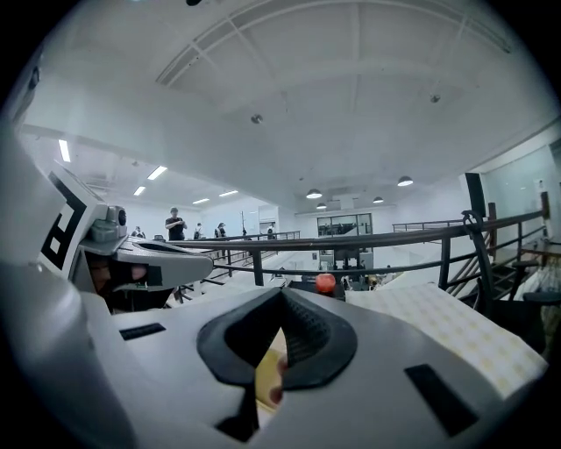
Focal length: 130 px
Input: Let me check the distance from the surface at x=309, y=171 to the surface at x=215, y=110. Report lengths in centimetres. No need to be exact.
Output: 312
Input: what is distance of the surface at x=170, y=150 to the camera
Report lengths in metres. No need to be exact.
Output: 1.61
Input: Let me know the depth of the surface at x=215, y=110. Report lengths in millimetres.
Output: 1812
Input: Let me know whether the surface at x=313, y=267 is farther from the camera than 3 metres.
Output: Yes.
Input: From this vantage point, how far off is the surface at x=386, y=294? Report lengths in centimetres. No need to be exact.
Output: 47
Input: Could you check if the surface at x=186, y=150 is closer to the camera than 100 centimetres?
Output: No.
